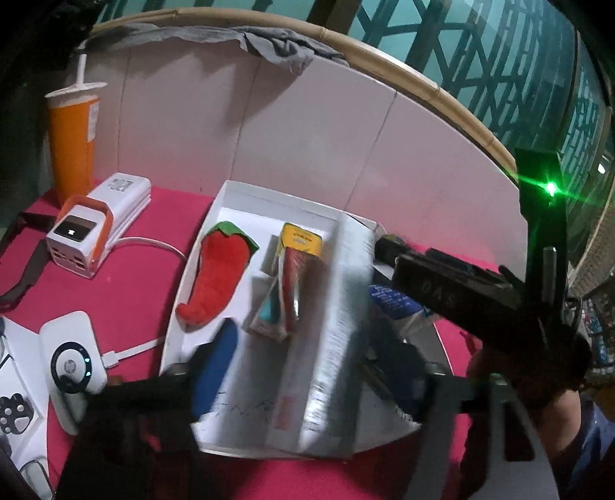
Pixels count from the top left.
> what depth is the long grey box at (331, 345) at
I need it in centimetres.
about 11.3 centimetres
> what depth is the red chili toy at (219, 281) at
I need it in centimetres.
about 18.5 centimetres
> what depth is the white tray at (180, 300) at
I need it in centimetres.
about 15.4 centimetres
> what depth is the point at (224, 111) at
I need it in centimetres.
about 25.9 centimetres
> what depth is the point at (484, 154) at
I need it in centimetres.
about 34.6 centimetres
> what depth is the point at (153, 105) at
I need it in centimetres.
about 22.5 centimetres
